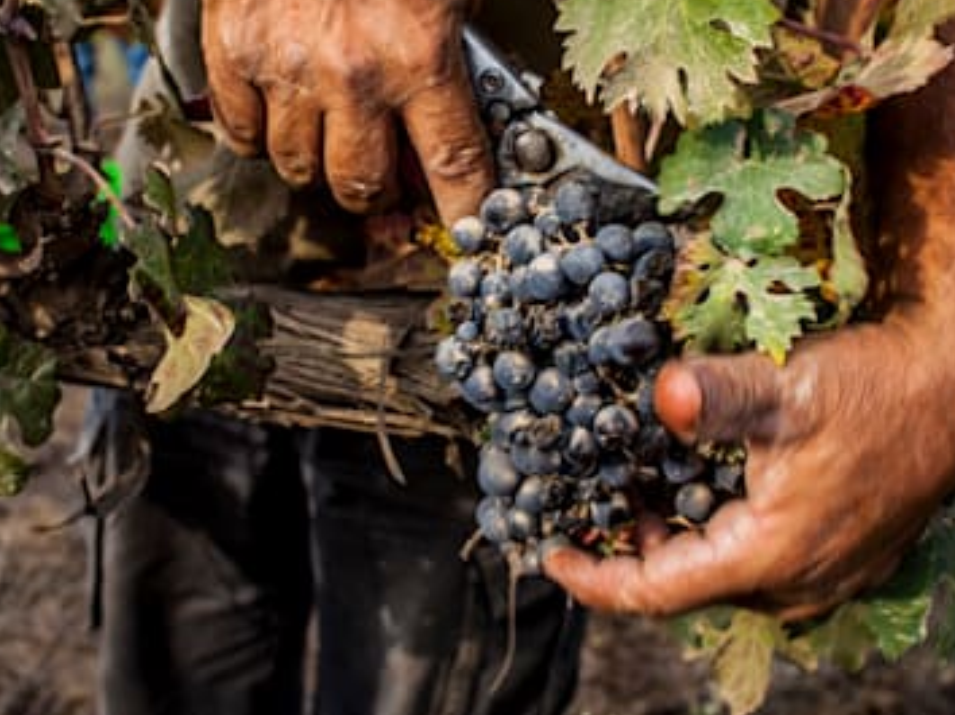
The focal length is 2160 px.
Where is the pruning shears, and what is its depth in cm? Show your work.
Pixel: (535, 128)
Endpoints: (462, 41), (654, 195)
Size in the image = √((654 − 462)² + (195 − 41)²) = 246 px
Actual size ≈ 8.9 cm
Distance = focal length × actual size ÷ size in the image = 2160 × 8.9 ÷ 246 = 78.1 cm
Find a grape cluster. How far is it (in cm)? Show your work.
Pixel: (570, 370)
Endpoints: (538, 187), (600, 549)
Size in the image = √((600 − 538)² + (549 − 187)²) = 367 px
Actual size ≈ 13.1 cm
Distance = focal length × actual size ÷ size in the image = 2160 × 13.1 ÷ 367 = 77.1 cm
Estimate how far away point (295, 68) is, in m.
0.765
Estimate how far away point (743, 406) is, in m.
0.734
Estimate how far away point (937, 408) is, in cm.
77.2
